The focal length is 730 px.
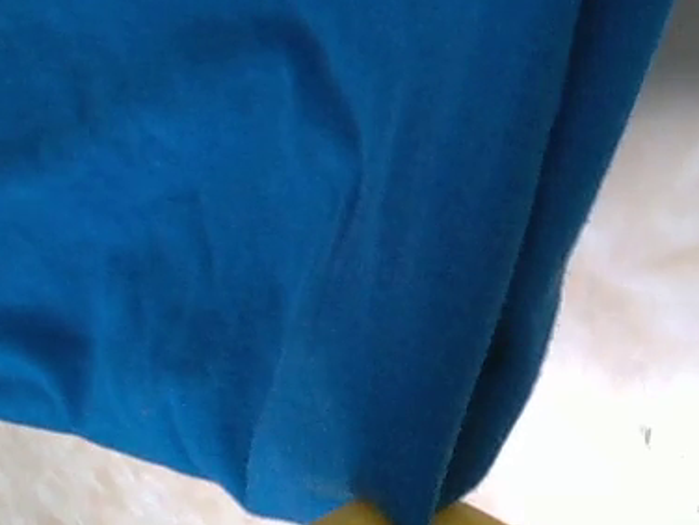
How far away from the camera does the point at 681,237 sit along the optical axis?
0.149 m

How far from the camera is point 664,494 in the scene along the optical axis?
0.166 m

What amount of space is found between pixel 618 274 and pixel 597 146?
0.233 feet

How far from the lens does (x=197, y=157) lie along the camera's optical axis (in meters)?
0.182

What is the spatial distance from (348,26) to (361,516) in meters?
0.108

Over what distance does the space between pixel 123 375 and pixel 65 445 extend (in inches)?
6.35

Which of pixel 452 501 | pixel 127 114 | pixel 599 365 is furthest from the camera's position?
pixel 127 114

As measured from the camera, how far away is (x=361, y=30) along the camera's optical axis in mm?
154

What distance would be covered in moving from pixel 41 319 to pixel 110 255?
25mm

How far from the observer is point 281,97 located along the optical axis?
17.0 centimetres

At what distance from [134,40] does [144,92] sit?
0.047 ft

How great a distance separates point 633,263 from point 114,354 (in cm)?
12.9

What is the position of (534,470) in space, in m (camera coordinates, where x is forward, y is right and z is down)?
(0.186, 0.048, 0.054)

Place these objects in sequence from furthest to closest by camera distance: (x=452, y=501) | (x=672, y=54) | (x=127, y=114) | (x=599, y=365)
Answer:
(x=127, y=114) → (x=599, y=365) → (x=672, y=54) → (x=452, y=501)

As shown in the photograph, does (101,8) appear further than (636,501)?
Yes

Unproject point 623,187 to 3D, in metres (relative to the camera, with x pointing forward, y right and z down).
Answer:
(0.154, 0.059, -0.016)

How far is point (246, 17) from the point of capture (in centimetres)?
17.4

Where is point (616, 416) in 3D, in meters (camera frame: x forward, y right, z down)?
(0.168, 0.063, 0.036)

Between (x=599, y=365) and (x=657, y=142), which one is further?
(x=599, y=365)

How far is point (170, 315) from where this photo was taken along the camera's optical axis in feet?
0.607

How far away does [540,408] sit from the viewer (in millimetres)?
180

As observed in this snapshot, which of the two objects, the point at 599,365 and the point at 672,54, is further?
the point at 599,365

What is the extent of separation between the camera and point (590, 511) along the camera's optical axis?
7.04 inches
